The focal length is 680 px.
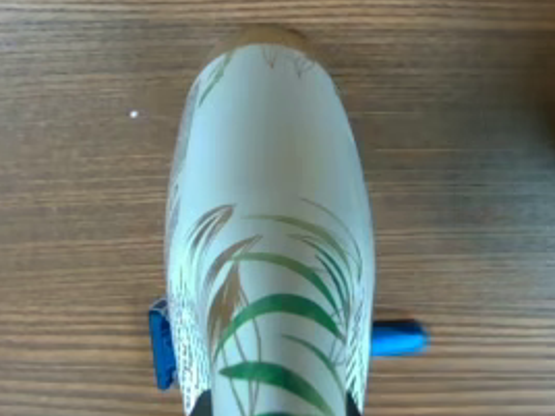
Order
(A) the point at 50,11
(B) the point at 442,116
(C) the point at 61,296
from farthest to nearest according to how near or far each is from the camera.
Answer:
1. (C) the point at 61,296
2. (B) the point at 442,116
3. (A) the point at 50,11

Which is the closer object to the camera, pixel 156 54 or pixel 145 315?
pixel 156 54

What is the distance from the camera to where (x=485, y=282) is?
27.9 centimetres

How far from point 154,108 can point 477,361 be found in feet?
0.588

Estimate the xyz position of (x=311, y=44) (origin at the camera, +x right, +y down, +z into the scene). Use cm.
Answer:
(1.2, -5.6, 22.8)

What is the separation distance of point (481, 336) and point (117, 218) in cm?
16.2

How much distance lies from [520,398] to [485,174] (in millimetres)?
121

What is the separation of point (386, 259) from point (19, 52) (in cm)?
15.7

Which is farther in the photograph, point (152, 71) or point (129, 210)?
point (129, 210)

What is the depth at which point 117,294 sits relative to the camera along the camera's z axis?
277 millimetres

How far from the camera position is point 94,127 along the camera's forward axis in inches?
9.49

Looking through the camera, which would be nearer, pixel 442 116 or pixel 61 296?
pixel 442 116

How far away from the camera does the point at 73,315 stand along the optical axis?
0.923ft

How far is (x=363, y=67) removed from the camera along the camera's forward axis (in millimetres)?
233

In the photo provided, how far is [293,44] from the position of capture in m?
0.225

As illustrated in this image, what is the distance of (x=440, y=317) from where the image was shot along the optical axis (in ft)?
0.943

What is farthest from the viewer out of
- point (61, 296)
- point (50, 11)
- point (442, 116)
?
point (61, 296)

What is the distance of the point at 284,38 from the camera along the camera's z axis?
226mm

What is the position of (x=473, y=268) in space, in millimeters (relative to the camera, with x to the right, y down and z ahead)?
(80, 24, 276)

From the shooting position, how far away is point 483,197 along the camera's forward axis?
0.259 metres

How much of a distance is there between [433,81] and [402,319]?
105mm

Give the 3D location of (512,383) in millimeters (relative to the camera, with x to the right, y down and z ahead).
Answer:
(107, 80, 308)

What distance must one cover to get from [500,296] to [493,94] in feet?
0.300
